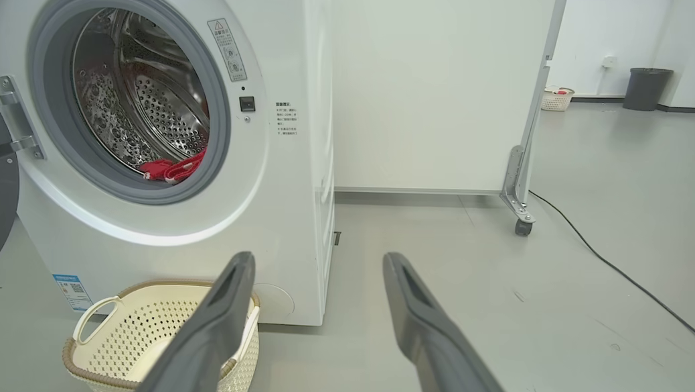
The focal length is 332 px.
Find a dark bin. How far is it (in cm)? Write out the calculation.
Pixel: (646, 88)
Opposite edges: (628, 85), (663, 93)
Apparent size = sqrt((663 - 628)^2 + (93 - 85)^2) = 36 px
Physical size ≈ 22.6 cm
Distance = focal length * physical size / apparent size = 332 * 22.6 / 36 = 208.4 cm
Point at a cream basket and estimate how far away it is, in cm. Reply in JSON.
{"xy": [145, 343], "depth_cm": 63.7}
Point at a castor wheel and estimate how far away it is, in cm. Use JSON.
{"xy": [523, 226], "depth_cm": 94.7}
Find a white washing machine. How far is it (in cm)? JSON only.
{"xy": [279, 212], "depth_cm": 52.7}
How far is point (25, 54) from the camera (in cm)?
46.3
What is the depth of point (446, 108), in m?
0.952
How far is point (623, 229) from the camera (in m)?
0.953
